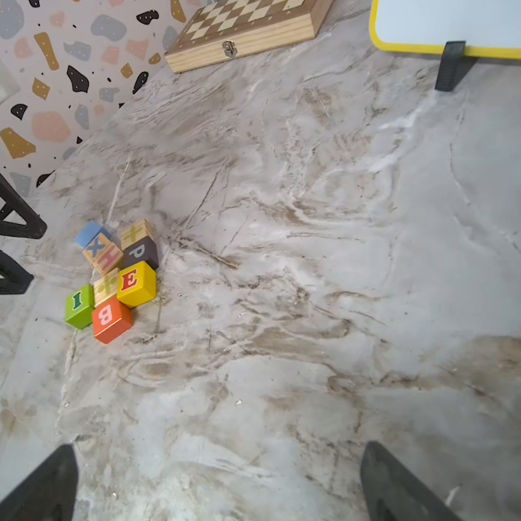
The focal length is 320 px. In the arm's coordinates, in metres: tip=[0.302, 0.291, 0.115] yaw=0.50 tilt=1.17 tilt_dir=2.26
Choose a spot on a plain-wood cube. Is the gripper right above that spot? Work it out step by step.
Plain-wood cube: at (107, 285)
Spot straight below the gripper: (300, 498)
Offset right in the picture ≈ -0.153 m
Offset up in the picture ≈ 0.160 m
Picture right, in the arm's axes = (cos(yaw), sin(yaw)) = (cos(0.50), sin(0.50)) = (0.878, 0.479)
Picture up, in the arm's axes = (-sin(yaw), cos(yaw)) = (-0.479, 0.878)
Move = offset right × picture right + offset up × picture up = -0.153 × (0.878, 0.479) + 0.160 × (-0.479, 0.878) = (-0.211, 0.067) m
New position = tip + move = (0.302, 0.291) + (-0.211, 0.067) = (0.091, 0.358) m
Distance to move = √((-0.211)² + 0.067²) = 0.221 m
Lined up (within 0.02 m)? 0.221 ≥ 0.02, so no
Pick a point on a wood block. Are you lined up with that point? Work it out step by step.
Wood block: at (79, 305)
Spot straight below the gripper: (300, 498)
Offset right in the picture ≈ -0.179 m
Offset up in the picture ≈ 0.144 m
Picture right, in the arm's axes = (cos(yaw), sin(yaw)) = (cos(0.50), sin(0.50)) = (0.878, 0.479)
Picture up, in the arm's axes = (-sin(yaw), cos(yaw)) = (-0.479, 0.878)
Move = offset right × picture right + offset up × picture up = -0.179 × (0.878, 0.479) + 0.144 × (-0.479, 0.878) = (-0.226, 0.041) m
New position = tip + move = (0.302, 0.291) + (-0.226, 0.041) = (0.076, 0.332) m
Distance to move = √((-0.226)² + 0.041²) = 0.230 m
Lined up (within 0.02 m)? 0.230 ≥ 0.02, so no
